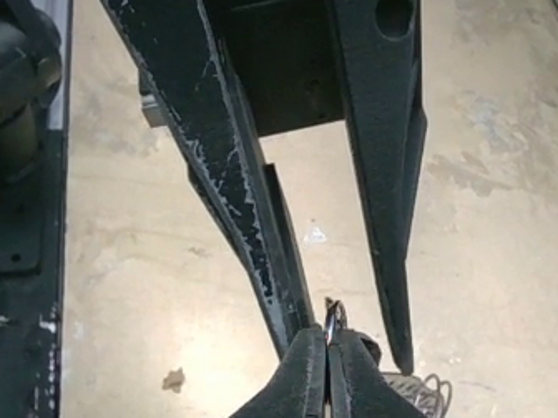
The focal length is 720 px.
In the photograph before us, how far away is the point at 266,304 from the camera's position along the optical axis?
0.160 metres

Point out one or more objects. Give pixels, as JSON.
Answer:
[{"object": "thin silvery metal keyring", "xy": [334, 317]}]

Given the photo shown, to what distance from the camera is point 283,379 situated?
10.9 cm

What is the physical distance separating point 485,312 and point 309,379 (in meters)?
0.442

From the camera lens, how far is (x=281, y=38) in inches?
6.56

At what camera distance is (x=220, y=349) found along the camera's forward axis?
48.7cm

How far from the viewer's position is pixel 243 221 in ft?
0.509

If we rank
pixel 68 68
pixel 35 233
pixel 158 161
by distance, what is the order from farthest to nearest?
1. pixel 68 68
2. pixel 158 161
3. pixel 35 233

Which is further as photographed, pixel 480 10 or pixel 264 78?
pixel 480 10

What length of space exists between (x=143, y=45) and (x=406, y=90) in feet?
0.177

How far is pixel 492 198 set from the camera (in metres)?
0.586

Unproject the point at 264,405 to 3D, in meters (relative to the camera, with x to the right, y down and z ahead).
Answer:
(-0.002, 0.026, 0.097)

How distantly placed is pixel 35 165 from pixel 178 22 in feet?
1.401

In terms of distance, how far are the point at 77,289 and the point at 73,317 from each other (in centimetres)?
2.1

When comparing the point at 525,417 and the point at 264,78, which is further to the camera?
the point at 525,417

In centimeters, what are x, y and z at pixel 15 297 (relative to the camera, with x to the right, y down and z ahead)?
(-17.2, 5.8, 49.2)

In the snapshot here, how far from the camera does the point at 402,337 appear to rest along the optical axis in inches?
6.51

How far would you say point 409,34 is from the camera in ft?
0.474
